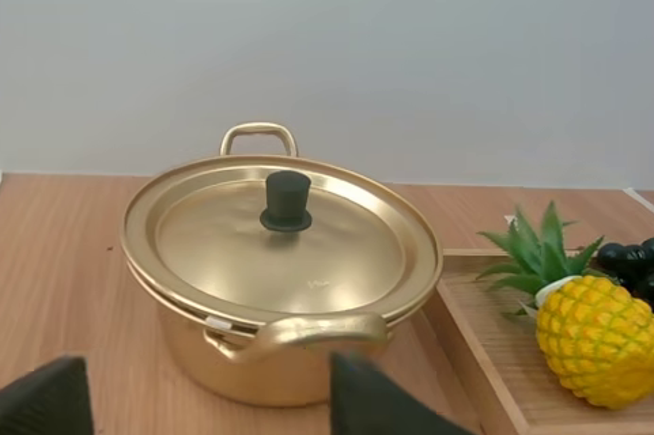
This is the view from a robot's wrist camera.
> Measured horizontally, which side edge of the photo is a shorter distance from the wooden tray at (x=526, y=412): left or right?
Right.
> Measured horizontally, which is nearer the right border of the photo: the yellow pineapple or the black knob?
The yellow pineapple.
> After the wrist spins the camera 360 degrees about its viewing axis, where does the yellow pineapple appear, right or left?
Right.
